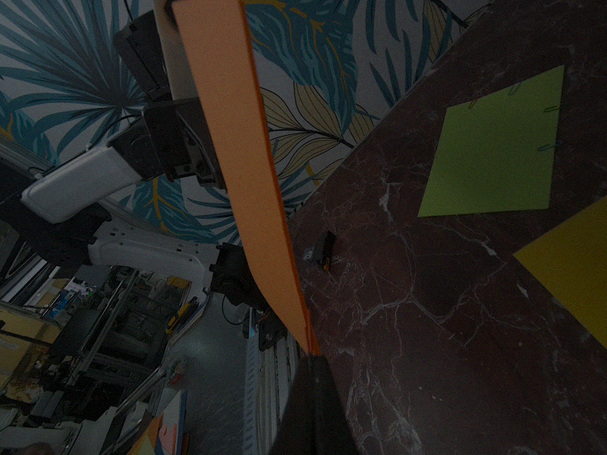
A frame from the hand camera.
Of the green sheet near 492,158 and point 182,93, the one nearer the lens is point 182,93.
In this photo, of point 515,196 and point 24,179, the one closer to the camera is point 515,196.
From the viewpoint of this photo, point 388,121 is fifty-eight centimetres away.
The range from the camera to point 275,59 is fifty-nine centimetres.
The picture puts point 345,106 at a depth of sixty-seven centimetres.
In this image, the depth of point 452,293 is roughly twenty-nine centimetres.
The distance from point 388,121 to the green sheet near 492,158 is twenty-nine centimetres.
